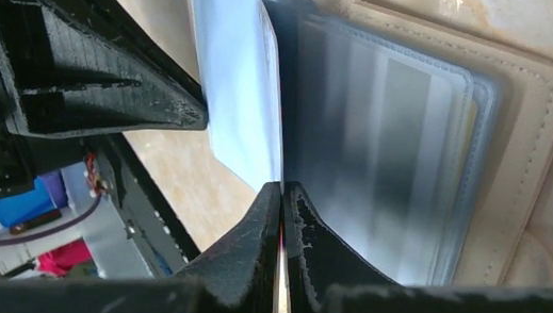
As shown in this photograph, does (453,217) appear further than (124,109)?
No

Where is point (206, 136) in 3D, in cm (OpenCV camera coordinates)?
(-3.9, -1.1, 25.7)

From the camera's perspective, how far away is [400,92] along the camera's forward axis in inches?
4.86

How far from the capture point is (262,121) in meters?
0.179

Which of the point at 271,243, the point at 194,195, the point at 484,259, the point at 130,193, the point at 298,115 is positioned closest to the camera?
the point at 271,243

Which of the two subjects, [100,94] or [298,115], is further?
[100,94]

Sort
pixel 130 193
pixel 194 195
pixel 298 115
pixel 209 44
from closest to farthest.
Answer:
pixel 298 115 → pixel 209 44 → pixel 194 195 → pixel 130 193

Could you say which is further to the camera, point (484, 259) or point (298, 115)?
point (298, 115)

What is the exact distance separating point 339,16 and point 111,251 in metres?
0.659

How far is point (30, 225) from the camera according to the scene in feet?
3.257

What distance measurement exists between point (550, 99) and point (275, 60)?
84mm

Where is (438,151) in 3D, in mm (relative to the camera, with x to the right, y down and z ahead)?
(43, -1, 121)

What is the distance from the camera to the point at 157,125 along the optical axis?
219mm

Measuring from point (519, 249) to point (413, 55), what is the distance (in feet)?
0.180

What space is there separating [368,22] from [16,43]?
146 mm

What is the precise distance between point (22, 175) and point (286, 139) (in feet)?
1.311

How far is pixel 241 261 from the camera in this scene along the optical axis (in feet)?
0.282

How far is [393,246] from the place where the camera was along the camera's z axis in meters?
0.151

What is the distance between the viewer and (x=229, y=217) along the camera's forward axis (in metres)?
0.272

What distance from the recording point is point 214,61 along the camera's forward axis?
19.1cm

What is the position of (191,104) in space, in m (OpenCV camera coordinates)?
(-0.039, -0.024, 0.212)

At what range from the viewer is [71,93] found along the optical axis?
211 mm

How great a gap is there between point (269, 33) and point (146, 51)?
0.255ft
